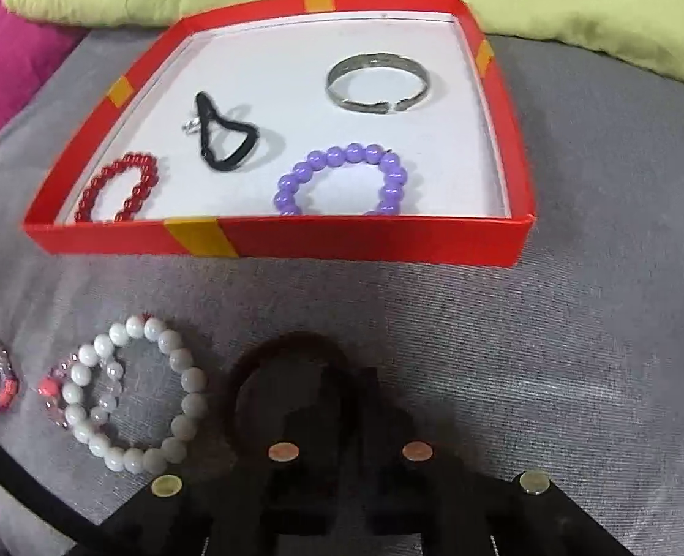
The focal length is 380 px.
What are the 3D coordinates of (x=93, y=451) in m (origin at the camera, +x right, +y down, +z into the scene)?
(-0.097, 0.068, 0.112)

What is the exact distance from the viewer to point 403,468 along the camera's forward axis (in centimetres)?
6.9

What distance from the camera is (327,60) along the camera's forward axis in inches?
9.31

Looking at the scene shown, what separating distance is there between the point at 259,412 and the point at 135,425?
0.179 ft

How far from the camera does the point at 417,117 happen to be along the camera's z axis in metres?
0.19

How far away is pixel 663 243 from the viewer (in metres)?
0.14

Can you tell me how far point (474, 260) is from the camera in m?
0.14

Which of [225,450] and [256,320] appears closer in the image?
[225,450]

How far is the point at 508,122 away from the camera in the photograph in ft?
0.50

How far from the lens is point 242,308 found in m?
0.15

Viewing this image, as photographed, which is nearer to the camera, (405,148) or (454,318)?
(454,318)

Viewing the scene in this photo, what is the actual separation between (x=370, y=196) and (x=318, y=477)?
0.405ft

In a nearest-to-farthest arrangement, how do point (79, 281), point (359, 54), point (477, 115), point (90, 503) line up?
point (90, 503) < point (79, 281) < point (477, 115) < point (359, 54)

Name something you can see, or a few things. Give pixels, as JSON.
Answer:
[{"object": "clear pink bracelet", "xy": [60, 388]}, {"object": "dark red hair tie", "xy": [289, 370]}, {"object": "silver bangle", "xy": [378, 85]}, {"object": "red bead bracelet", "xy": [118, 189]}, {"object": "white bead bracelet", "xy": [136, 394]}, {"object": "black hair tie", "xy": [222, 140]}]

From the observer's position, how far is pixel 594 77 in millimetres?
225

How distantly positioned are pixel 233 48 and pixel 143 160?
0.15 m

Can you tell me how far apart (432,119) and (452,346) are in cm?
12.7

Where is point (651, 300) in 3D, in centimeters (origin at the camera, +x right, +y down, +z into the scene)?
(14.1, 1.0, 12.9)
